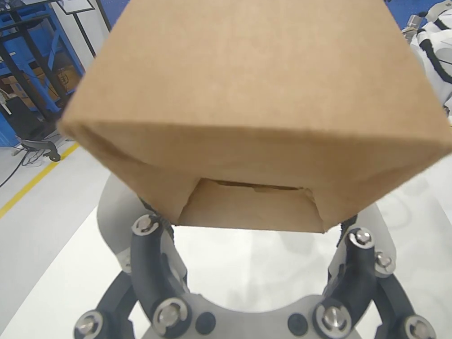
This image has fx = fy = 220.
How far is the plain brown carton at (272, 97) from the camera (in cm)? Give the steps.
True size ~ 7.9 cm
Endpoints: (78, 88), (439, 105)
Size in the image = sqrt((439 - 78)**2 + (105 - 88)**2) = 361 px
Distance from the camera = focal length * true size / size in the image = 220 * 7.9 / 361 = 4.8 cm
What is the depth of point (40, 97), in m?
1.860
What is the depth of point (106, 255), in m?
0.313
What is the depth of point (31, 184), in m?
1.458
